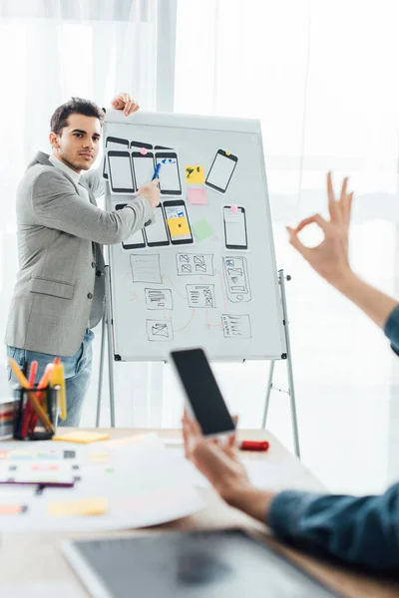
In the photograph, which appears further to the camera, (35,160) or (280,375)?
(280,375)

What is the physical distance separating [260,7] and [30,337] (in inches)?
69.5

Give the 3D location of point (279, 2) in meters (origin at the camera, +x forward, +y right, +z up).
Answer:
(3.07, 0.36, 1.33)

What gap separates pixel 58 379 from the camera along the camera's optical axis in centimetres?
147

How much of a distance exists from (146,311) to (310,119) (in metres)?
1.27

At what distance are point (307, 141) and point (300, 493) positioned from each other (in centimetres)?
246

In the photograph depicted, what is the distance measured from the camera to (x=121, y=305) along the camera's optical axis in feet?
8.32

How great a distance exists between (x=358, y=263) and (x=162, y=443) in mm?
2083

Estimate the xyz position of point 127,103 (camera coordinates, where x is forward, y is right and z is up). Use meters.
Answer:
(2.63, -0.28, 0.75)

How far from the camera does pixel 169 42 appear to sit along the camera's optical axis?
304 centimetres

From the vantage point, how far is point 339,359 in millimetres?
3262

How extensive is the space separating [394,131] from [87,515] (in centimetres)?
270

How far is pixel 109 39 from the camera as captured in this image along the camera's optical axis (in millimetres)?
2967

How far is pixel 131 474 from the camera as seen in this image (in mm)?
1180

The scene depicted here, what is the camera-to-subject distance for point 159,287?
2.58 m

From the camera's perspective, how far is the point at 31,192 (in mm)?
2600

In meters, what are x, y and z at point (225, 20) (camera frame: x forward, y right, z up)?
(3.03, 0.12, 1.23)

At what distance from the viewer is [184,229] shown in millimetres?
2645

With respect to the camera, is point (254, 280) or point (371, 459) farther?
point (371, 459)

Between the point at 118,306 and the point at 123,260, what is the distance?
18cm
